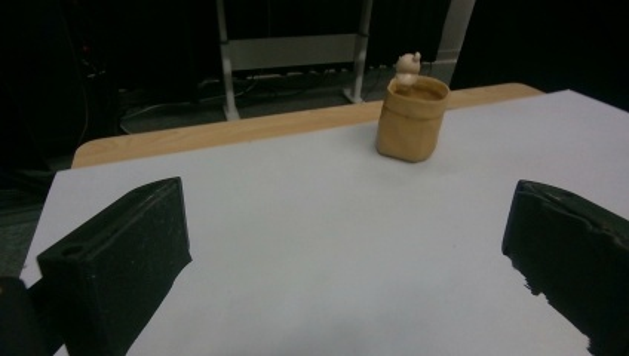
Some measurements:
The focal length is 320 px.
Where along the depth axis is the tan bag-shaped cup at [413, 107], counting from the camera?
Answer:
13.1 inches
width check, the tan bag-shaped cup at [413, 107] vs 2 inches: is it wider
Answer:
yes
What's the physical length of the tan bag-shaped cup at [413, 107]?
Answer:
4.1 inches
